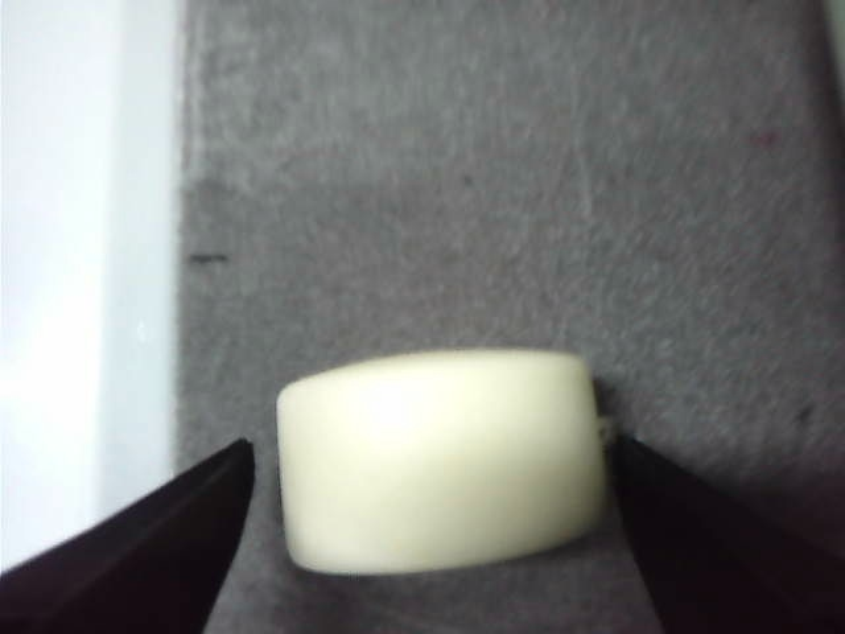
Would you mind estimating how wide the smooth bun is? Give it in cm.
about 3.4 centimeters
Determine the length of the smooth bun. Give it in cm.
about 6.0 centimeters
